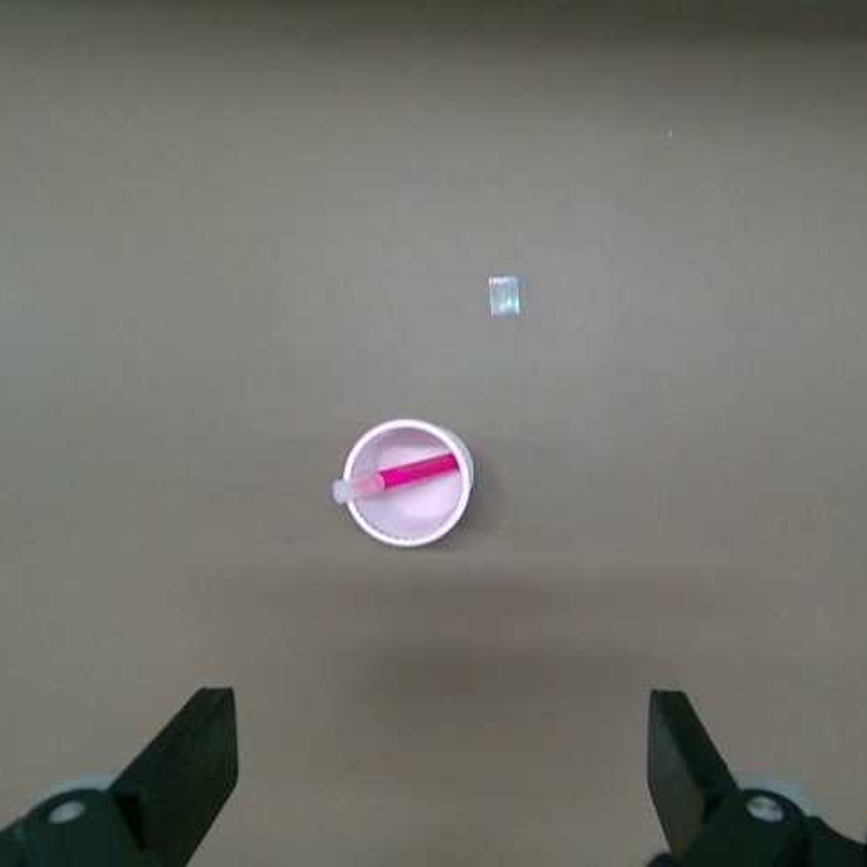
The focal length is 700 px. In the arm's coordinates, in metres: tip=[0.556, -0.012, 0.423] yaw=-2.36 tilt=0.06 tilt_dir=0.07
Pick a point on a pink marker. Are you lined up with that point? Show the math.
Pink marker: at (349, 488)
Going straight down, the gripper lands at: (499, 488)
Offset right in the image ≈ -0.103 m
Offset up in the image ≈ 0.013 m
Image right, in the arm's axes = (cos(yaw), sin(yaw)) = (cos(-2.36), sin(-2.36)) = (-0.710, -0.704)
Image up, in the arm's axes = (-sin(yaw), cos(yaw)) = (0.704, -0.710)
Move = offset right × image right + offset up × image up = -0.103 × (-0.710, -0.704) + 0.013 × (0.704, -0.710) = (0.082, 0.063) m
New position = tip + move = (0.556, -0.012) + (0.082, 0.063) = (0.638, 0.051) m
Length of the move = √(0.082² + 0.063²) = 0.103 m
Lined up (within 0.02 m)? 0.103 ≥ 0.02, so no
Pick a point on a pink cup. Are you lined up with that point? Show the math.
Pink cup: at (409, 515)
Going straight down, the gripper lands at: (499, 488)
Offset right in the image ≈ -0.076 m
Offset up in the image ≈ -0.022 m
Image right, in the arm's axes = (cos(yaw), sin(yaw)) = (cos(-2.36), sin(-2.36)) = (-0.710, -0.704)
Image up, in the arm's axes = (-sin(yaw), cos(yaw)) = (0.704, -0.710)
Move = offset right × image right + offset up × image up = -0.076 × (-0.710, -0.704) + (-0.022) × (0.704, -0.710) = (0.038, 0.069) m
New position = tip + move = (0.556, -0.012) + (0.038, 0.069) = (0.594, 0.057) m
Length of the move = √(0.038² + 0.069²) = 0.079 m
Lined up (within 0.02 m)? 0.079 ≥ 0.02, so no
